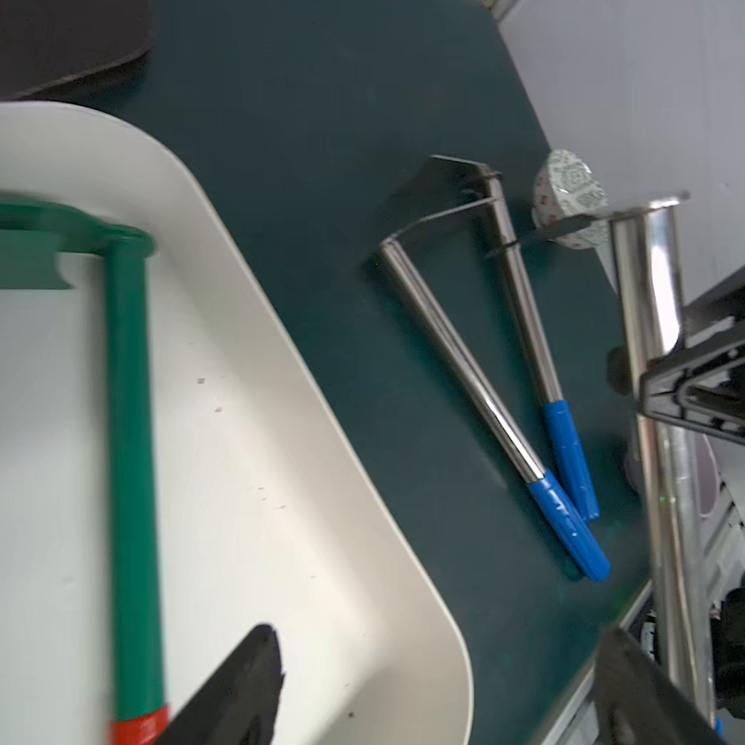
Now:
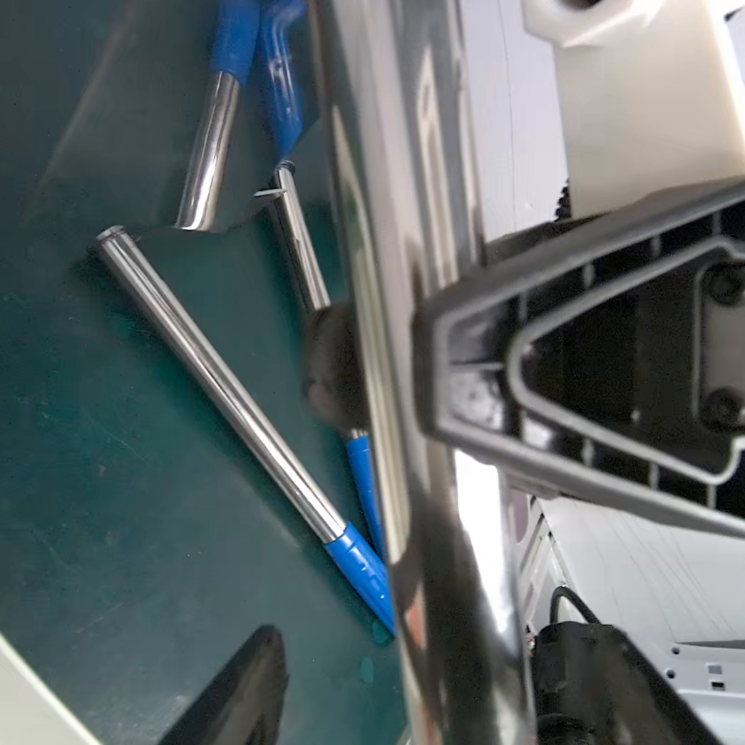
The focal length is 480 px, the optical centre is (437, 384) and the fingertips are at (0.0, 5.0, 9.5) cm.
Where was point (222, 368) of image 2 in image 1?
[456, 339]
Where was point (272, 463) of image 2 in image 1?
[491, 415]
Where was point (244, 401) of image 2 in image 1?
[472, 365]
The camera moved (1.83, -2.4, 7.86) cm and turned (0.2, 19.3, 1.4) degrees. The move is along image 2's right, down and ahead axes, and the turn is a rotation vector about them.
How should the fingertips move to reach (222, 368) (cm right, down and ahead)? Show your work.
Same point in image 1: (456, 339)
Lens distortion: small
Corrected for the turn = (456, 339) rotated by (-0.2, -19.3, -1.4) degrees = (289, 340)
Disparity in x = 289 - 222 = 67 px
Pixels from centre = 289 - 437 = -148 px
Depth = (focal length × move right - pixels from centre × move ahead) / disparity = (480 × 1.83 - (-148) × 7.86) / 67 = (878.4 - (-1163.28)) / 67 = 2041.68 / 67 = 30.5 cm
Right of the camera = (x - centre x) × depth / focal length = (222 - 437) × 30.5 / 480 = -13.7 cm
Down from the camera = (y - centre y) × depth / focal length = (368 - 384) × 30.5 / 480 = -1.0 cm
Offset = (right, down, depth) - fingertips = (-13.7, -1.0, 30.5) - (0.0, 5.0, 9.5) = (-13.7, -6.0, 21.0) cm
Would closing now pinch that exact spot? no
